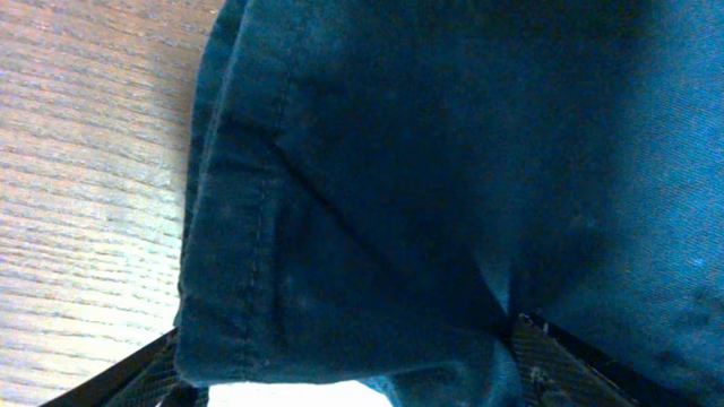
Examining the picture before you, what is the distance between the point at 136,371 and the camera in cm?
6.3

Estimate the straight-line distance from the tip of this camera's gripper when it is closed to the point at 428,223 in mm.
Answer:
36

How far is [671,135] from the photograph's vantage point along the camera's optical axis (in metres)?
0.099

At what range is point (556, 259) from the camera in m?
0.108

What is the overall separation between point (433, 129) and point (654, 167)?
0.208 ft

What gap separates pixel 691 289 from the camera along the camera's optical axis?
0.111 m

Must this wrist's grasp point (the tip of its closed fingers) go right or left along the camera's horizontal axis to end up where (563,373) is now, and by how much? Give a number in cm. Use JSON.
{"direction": "right", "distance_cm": 4.1}

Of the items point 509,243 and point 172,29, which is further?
point 509,243

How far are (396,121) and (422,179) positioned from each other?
0.018 meters

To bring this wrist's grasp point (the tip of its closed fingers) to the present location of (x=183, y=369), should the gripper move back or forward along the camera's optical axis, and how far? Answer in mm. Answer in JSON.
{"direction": "back", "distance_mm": 19}

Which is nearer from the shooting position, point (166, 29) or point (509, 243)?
point (166, 29)

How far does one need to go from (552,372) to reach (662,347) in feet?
0.218

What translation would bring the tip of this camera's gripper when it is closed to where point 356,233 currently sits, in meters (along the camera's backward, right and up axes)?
(-0.009, -0.001, 0.026)

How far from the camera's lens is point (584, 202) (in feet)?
0.342

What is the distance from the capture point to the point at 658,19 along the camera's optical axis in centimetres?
9.0

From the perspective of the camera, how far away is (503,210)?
104 millimetres

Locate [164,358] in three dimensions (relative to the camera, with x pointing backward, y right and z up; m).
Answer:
(-0.071, -0.039, -0.030)

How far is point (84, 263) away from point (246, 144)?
0.060m

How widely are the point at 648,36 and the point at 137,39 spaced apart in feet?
0.411

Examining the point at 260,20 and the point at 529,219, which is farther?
the point at 529,219

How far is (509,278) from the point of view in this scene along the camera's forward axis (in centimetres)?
10.7

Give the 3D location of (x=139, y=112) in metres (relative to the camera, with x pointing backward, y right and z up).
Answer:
(-0.092, -0.057, 0.023)

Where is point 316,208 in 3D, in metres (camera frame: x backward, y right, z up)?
(-0.101, -0.013, -0.001)

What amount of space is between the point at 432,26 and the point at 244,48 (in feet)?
0.148

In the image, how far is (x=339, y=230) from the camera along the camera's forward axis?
0.103 m
